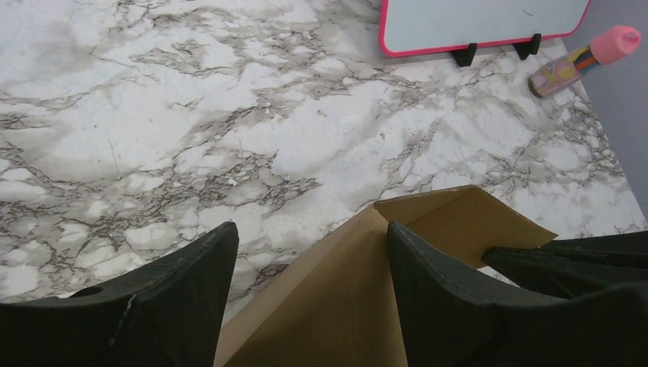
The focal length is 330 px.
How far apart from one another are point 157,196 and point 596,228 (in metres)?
0.602

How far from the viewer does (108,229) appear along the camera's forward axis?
0.885ft

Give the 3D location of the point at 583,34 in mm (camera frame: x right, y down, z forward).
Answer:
(462, -276, 591)

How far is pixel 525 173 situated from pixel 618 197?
21.3cm

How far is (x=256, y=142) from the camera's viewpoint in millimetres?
337

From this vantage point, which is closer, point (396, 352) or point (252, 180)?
point (396, 352)

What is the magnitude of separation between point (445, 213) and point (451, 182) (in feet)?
0.820

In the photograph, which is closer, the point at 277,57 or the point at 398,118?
the point at 277,57

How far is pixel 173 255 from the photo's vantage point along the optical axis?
10.2 cm

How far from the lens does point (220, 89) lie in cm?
33.8

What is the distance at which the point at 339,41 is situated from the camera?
411 mm

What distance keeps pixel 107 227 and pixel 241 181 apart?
0.116 meters

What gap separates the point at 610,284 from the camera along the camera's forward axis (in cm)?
17.3

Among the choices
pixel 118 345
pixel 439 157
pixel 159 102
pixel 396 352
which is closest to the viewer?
pixel 118 345

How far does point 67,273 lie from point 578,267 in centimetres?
35.0

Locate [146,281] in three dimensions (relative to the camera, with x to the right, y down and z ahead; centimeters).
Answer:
(-4.4, 2.3, 8.1)

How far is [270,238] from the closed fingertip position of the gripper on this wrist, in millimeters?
177

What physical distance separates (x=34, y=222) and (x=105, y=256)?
57 millimetres

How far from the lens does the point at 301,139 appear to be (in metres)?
0.356

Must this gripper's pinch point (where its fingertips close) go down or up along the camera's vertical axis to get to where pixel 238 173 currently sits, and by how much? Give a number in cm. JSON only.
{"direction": "up", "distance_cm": 3.3}

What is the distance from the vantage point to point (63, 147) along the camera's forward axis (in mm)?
273

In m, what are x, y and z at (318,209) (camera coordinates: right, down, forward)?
(-0.009, 0.022, 0.342)

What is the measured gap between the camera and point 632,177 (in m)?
0.575

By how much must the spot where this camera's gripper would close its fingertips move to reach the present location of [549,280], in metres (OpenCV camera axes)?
(0.142, 0.038, 0.050)

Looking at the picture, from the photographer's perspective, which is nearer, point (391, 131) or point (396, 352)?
point (396, 352)

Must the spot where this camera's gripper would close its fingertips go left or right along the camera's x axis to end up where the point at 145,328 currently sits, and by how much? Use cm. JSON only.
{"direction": "left", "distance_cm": 3.2}

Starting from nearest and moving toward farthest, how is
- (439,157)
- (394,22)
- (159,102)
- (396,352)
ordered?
1. (396,352)
2. (159,102)
3. (394,22)
4. (439,157)
